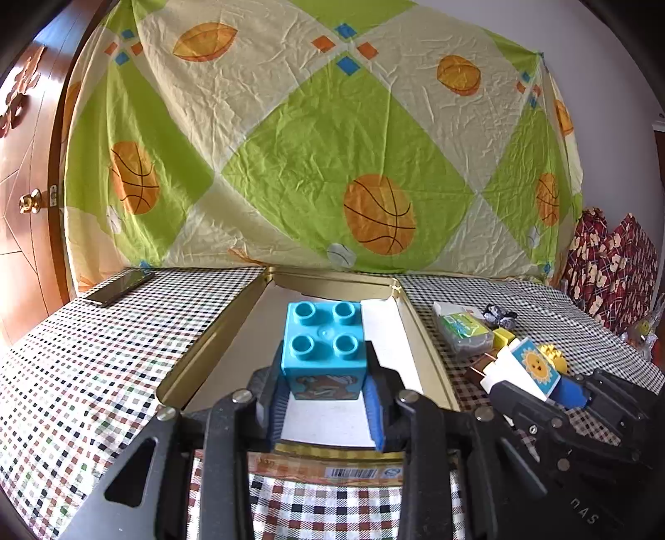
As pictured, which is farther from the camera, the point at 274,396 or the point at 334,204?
the point at 334,204

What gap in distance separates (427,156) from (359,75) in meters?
0.216

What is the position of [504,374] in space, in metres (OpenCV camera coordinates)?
(0.101, 0.051, 0.111)

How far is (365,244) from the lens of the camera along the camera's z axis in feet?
1.624

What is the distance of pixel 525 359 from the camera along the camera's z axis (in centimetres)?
10.5

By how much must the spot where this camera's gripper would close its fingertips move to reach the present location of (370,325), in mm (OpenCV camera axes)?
(60, 19, 197)

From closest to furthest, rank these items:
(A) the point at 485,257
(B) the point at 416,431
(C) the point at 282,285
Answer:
(B) the point at 416,431 → (C) the point at 282,285 → (A) the point at 485,257

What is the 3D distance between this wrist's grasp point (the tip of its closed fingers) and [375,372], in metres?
0.044

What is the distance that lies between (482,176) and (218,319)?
594mm

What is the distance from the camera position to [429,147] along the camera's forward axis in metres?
0.435

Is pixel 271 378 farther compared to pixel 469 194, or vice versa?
pixel 469 194

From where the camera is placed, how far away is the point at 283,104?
0.375 meters

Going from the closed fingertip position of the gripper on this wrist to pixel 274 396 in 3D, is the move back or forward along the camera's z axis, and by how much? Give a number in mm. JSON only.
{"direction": "back", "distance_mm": 52}

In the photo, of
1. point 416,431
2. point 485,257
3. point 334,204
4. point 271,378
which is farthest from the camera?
point 485,257

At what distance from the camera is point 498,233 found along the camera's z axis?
0.518 meters

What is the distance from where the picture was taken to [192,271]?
0.482m

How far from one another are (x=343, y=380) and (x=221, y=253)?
461 mm

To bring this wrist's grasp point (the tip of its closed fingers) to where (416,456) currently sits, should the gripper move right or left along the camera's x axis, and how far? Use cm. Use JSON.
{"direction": "right", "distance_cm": 2.4}

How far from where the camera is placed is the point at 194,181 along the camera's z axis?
42.0 cm

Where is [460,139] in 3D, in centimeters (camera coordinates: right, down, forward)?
(29.7, -31.7, 43.2)

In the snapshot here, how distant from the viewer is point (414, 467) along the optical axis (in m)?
0.049

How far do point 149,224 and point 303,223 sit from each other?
0.319 m

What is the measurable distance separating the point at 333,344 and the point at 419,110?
0.526 meters

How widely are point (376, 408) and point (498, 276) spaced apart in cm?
65.5

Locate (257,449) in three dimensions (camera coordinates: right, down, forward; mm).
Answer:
(-22, 52, 66)

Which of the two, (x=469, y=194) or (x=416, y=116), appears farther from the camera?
(x=469, y=194)

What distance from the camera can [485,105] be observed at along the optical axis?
40.4 centimetres
